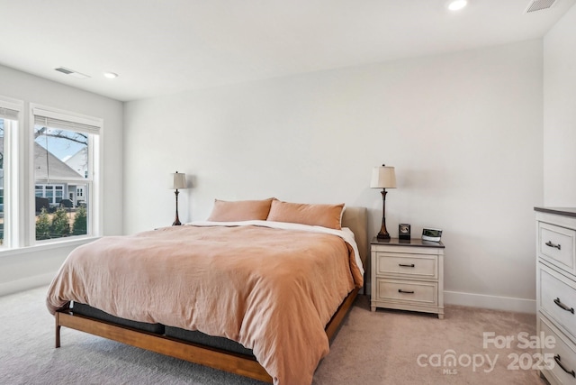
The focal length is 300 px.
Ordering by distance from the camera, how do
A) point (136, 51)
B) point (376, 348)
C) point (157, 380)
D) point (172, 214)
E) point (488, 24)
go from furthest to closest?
point (172, 214) → point (136, 51) → point (488, 24) → point (376, 348) → point (157, 380)

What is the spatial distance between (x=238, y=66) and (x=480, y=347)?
11.3 feet

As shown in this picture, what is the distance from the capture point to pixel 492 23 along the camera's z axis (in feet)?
8.21

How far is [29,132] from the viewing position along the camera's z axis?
11.6 feet

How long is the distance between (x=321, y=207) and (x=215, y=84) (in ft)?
7.45

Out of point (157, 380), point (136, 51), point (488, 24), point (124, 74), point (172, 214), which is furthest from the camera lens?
point (172, 214)

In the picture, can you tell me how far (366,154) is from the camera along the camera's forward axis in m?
3.32

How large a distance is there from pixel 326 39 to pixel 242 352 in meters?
2.63

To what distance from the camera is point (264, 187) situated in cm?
381

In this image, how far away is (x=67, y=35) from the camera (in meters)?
2.68

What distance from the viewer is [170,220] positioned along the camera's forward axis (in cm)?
443

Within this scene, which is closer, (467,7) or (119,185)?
(467,7)

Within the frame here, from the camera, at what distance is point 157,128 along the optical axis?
449 cm

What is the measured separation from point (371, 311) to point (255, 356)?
158 centimetres

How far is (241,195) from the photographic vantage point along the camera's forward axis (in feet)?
12.9

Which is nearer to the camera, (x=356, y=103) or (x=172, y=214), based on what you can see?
(x=356, y=103)

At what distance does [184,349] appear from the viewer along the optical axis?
5.63 ft

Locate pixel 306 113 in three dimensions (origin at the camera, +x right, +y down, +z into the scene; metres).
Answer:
(0.22, -0.96, 3.61)

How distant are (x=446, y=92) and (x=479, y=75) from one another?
31cm

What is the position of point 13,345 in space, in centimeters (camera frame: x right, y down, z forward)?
(-197, 110, 215)

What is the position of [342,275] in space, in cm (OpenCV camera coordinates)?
(42, 63, 229)

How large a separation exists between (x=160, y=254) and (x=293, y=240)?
97 centimetres

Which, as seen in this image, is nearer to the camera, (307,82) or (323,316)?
(323,316)
